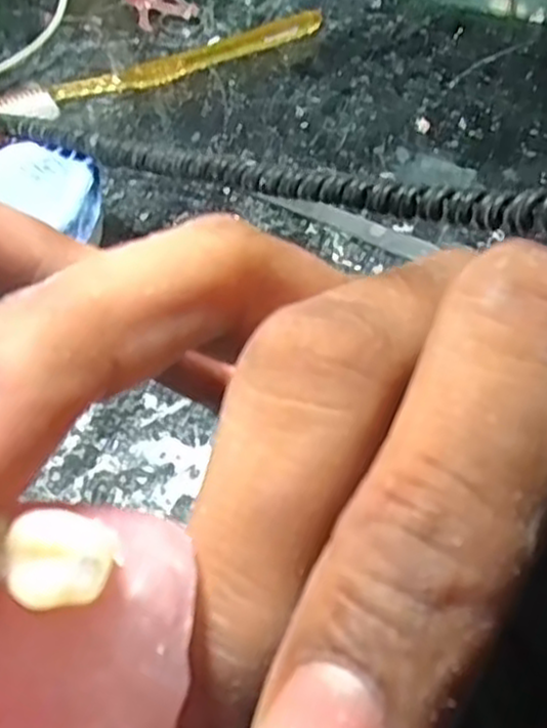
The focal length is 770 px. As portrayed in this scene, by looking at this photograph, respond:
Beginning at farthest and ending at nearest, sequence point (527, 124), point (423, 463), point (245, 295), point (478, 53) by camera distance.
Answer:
1. point (478, 53)
2. point (527, 124)
3. point (245, 295)
4. point (423, 463)

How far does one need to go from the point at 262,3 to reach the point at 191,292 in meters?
0.414

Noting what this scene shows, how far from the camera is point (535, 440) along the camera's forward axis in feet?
0.216

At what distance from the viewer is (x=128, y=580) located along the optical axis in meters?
0.073

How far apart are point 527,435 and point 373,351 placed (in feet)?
0.071

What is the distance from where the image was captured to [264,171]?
0.233 metres

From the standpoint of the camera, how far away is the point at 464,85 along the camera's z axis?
38.9 centimetres

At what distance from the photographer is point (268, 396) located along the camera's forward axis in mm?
82

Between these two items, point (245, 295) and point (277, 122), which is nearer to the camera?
point (245, 295)

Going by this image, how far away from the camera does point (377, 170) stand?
0.358 meters

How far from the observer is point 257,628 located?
7.6 centimetres

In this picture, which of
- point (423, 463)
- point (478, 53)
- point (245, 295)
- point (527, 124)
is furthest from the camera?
point (478, 53)

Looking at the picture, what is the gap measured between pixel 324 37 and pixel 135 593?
0.412m

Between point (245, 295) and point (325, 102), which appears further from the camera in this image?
point (325, 102)

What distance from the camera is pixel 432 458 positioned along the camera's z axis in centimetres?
6.7

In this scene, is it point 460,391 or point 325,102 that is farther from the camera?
point 325,102

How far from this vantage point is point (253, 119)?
0.384 m

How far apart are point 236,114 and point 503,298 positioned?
343 mm

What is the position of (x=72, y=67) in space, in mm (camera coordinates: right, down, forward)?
(-110, -163, 423)

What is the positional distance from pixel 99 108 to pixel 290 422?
0.364 metres

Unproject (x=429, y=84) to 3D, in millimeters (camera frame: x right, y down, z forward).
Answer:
(82, -146, 391)

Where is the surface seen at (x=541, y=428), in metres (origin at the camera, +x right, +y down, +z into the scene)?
(0.023, 0.006, 0.066)

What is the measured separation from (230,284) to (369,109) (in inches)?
12.42
